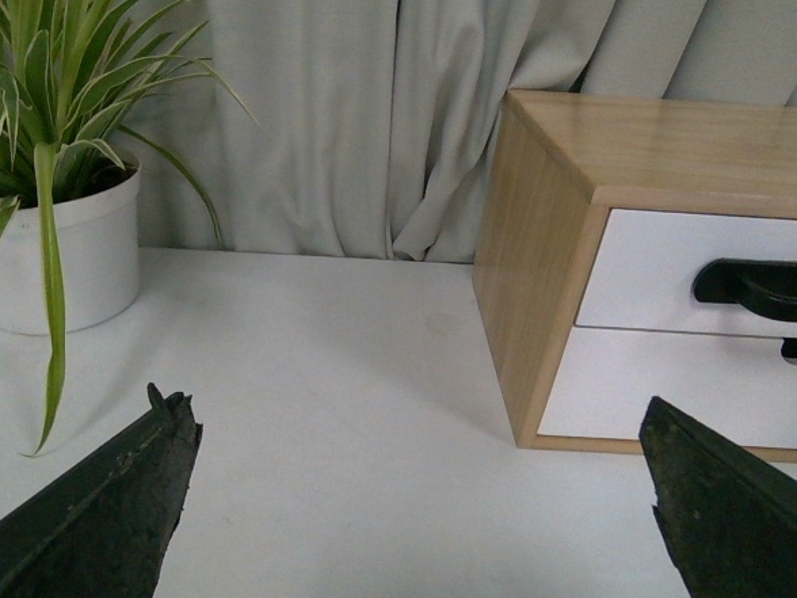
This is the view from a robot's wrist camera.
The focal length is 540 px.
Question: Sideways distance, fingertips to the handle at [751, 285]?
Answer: right 21.2 centimeters

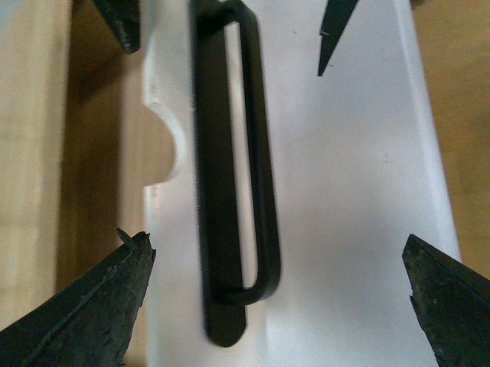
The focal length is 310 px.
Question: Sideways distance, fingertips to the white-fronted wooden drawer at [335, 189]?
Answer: right 8.4 centimeters

